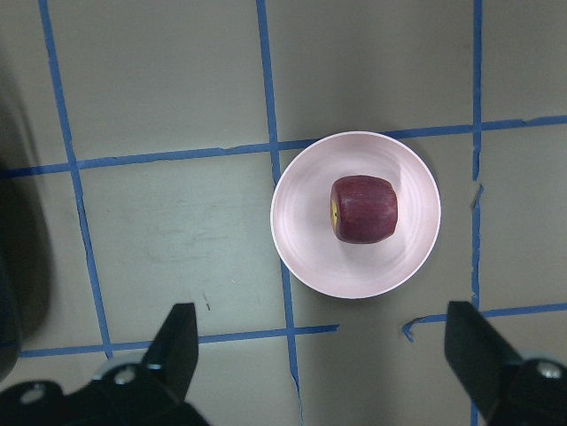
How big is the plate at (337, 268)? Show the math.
Physical size: about 19.7 cm
Opposite edges: (295, 275), (416, 154)
Apparent size = sqrt((416 - 295)^2 + (275 - 154)^2) = 171 px
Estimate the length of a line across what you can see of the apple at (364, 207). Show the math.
Physical size: about 7.3 cm
Opposite edges: (364, 175), (364, 243)
Apparent size = 243 - 175 = 68 px
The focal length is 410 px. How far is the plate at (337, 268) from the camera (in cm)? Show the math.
Depth = focal length * physical size / apparent size = 410 * 19.7 / 171 = 47.2 cm
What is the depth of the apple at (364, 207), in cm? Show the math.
Depth = focal length * physical size / apparent size = 410 * 7.3 / 68 = 44.0 cm
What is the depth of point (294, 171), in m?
0.475
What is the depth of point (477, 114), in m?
0.485
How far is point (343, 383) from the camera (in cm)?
55.3
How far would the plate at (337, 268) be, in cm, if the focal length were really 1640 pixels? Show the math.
Depth = focal length * physical size / apparent size = 1640 * 19.7 / 171 = 188.9 cm
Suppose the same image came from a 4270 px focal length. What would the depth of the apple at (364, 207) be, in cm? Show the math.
Depth = focal length * physical size / apparent size = 4270 * 7.3 / 68 = 458.4 cm
